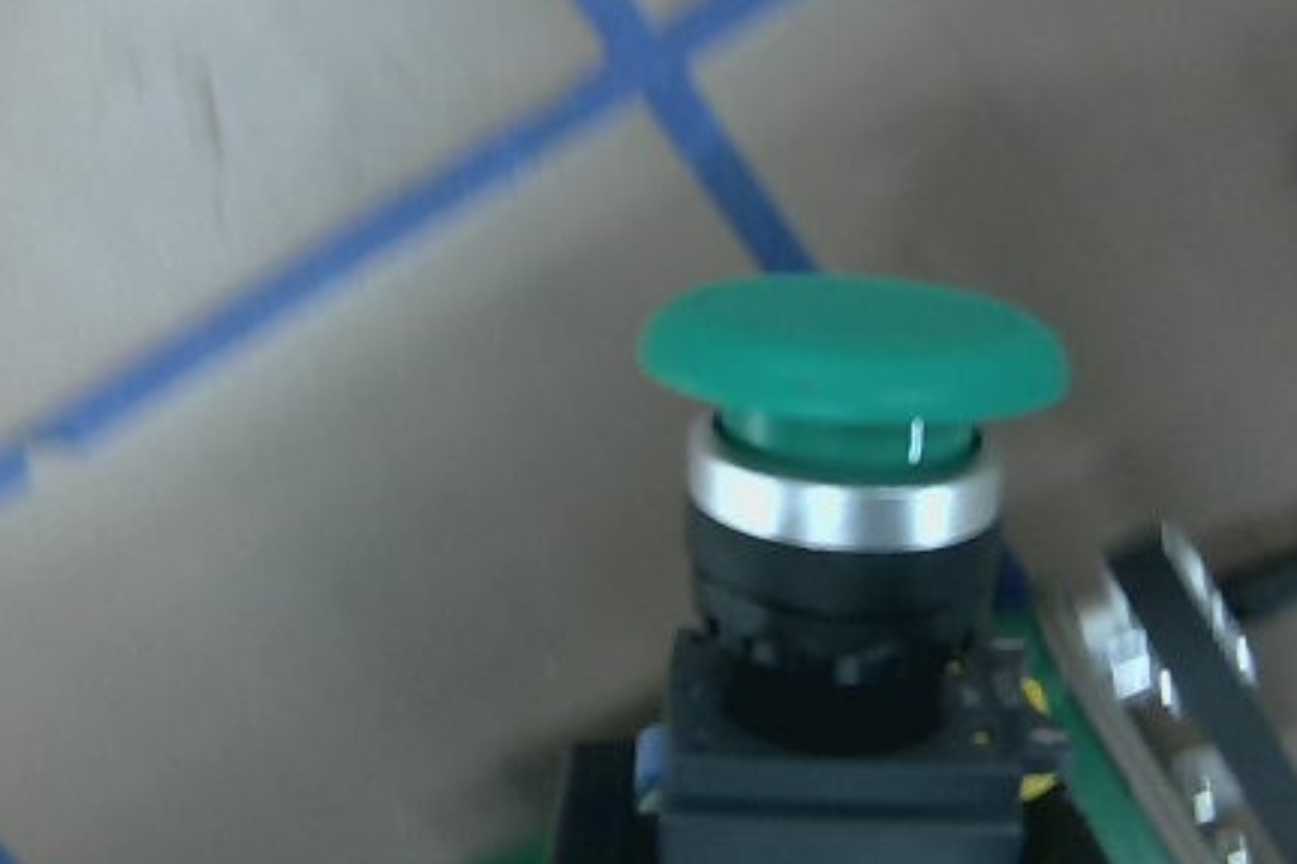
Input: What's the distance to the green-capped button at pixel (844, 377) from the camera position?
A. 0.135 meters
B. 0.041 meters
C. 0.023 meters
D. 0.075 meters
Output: A
